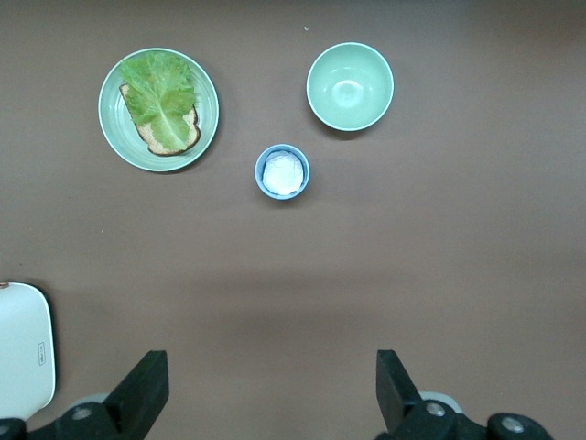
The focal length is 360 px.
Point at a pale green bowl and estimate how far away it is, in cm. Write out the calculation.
Position in the image: (351, 86)
Edges: (350, 42), (350, 130)
Apparent span = 130 - 42 = 88 px
Real span: about 13.3 cm
Depth = focal length * real span / apparent span = 360 * 13.3 / 88 = 54.4 cm
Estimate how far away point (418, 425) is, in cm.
9.6
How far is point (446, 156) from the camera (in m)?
0.608
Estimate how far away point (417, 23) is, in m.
0.591
